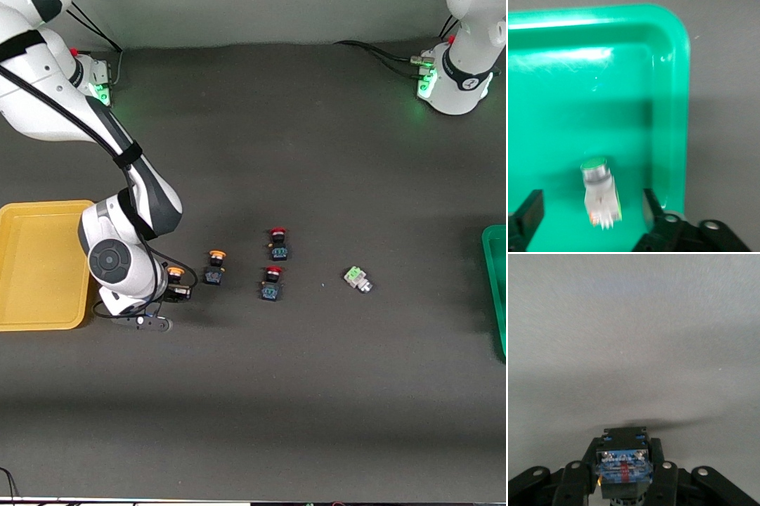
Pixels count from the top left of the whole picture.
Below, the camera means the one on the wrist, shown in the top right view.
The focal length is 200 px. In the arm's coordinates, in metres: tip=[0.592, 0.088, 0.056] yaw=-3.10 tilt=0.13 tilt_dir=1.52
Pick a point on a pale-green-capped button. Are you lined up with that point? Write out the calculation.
Pale-green-capped button: pixel (600, 191)
Where the gripper would land: (595, 189)
Error right in the image ≈ 0.005 m
Error up in the image ≈ -0.003 m
Image right, in the arm's axes = (cos(yaw), sin(yaw)) = (cos(-3.10), sin(-3.10)) = (-0.999, -0.042)
Image up, in the arm's axes = (-sin(yaw), cos(yaw)) = (0.042, -0.999)
Move = error right × image right + error up × image up = 0.005 × (-0.999, -0.042) + (-0.003) × (0.042, -0.999) = (-0.005, 0.003) m
Target = tip + move = (0.592, 0.088) + (-0.005, 0.003) = (0.587, 0.091) m
Distance to move = √((-0.005)² + 0.003²) = 0.006 m
Lined up (within 0.02 m)? 0.006 < 0.02, so yes
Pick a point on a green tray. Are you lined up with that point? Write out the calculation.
Green tray: pixel (541, 105)
Where the gripper would land: (595, 189)
Error right in the image ≈ -0.052 m
Error up in the image ≈ 0.076 m
Image right, in the arm's axes = (cos(yaw), sin(yaw)) = (cos(-3.10), sin(-3.10)) = (-0.999, -0.042)
Image up, in the arm's axes = (-sin(yaw), cos(yaw)) = (0.042, -0.999)
Move = error right × image right + error up × image up = -0.052 × (-0.999, -0.042) + 0.076 × (0.042, -0.999) = (0.055, -0.074) m
Target = tip + move = (0.592, 0.088) + (0.055, -0.074) = (0.647, 0.014) m
Distance to move = √(0.055² + (-0.074)²) = 0.092 m
Lined up (within 0.02 m)? 0.092 ≥ 0.02, so no
